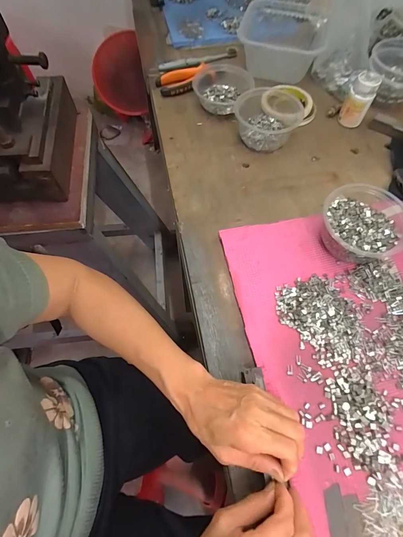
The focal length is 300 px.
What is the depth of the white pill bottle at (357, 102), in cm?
55.3
